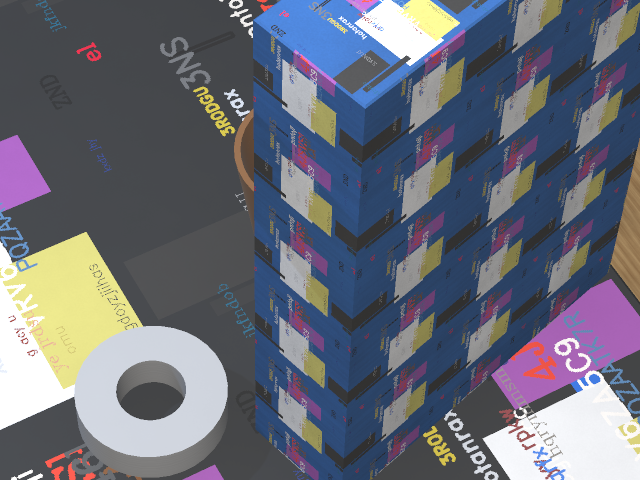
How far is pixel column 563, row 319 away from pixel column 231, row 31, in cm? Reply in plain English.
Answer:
From pixel column 563, row 319 to pixel column 231, row 31 it is 24.3 cm.
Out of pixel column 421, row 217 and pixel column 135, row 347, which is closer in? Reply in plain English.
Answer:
Between pixel column 421, row 217 and pixel column 135, row 347, the one more in the foreground is pixel column 421, row 217.
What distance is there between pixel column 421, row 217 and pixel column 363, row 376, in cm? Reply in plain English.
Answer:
The distance from pixel column 421, row 217 to pixel column 363, row 376 is 9.0 cm.
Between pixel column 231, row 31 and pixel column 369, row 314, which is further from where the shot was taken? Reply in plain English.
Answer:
Between pixel column 231, row 31 and pixel column 369, row 314, the one that lies farther from the camera is pixel column 231, row 31.
